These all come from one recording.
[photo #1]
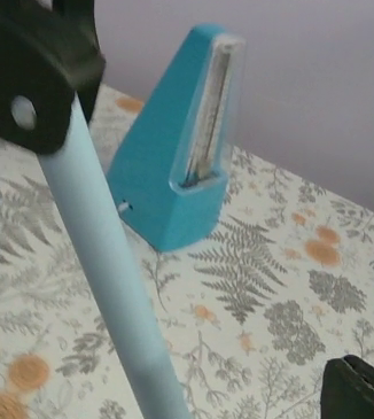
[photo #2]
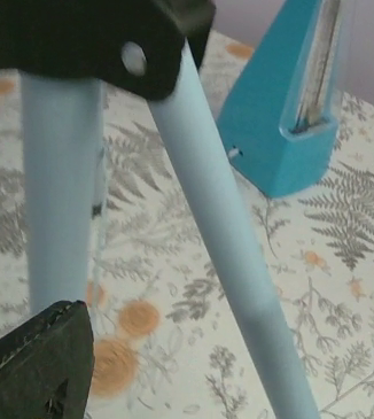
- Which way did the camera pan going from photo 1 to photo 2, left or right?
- Left
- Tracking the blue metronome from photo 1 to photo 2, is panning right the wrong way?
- No
